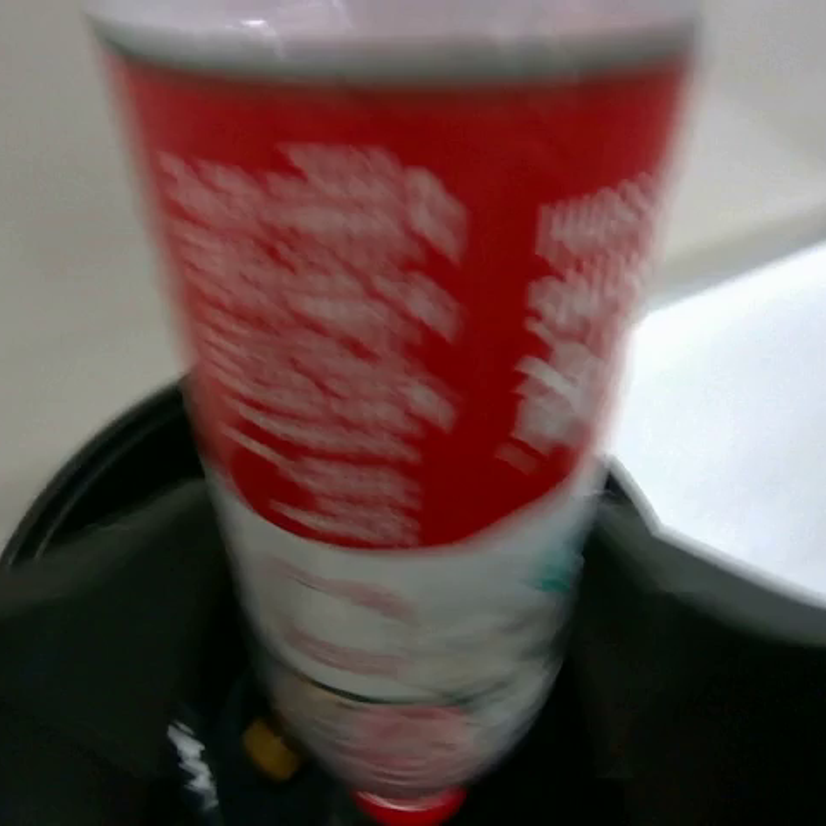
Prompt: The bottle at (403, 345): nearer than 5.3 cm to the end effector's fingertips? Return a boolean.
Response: False

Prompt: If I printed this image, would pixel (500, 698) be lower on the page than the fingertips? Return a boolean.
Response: True

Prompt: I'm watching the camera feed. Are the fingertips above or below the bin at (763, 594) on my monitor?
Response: Above

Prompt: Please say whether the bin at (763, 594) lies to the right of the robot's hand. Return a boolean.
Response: True

